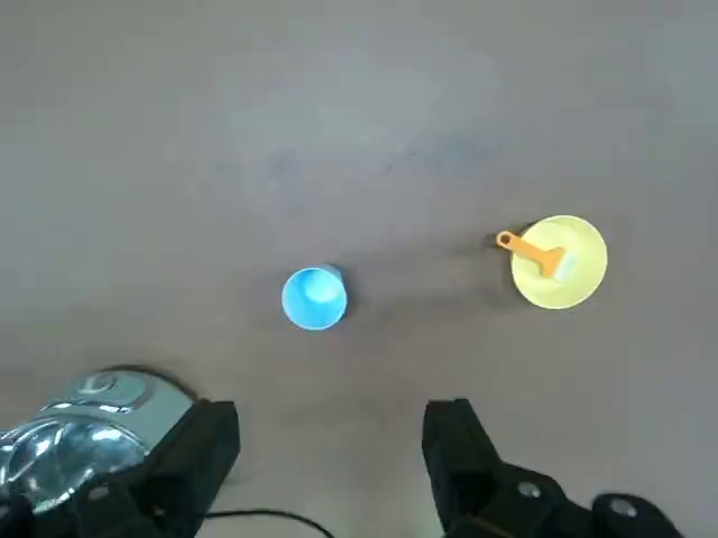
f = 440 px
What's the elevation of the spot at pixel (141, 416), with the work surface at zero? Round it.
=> Approx. 10 centimetres.
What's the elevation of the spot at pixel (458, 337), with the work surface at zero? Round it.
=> Approx. 0 centimetres.
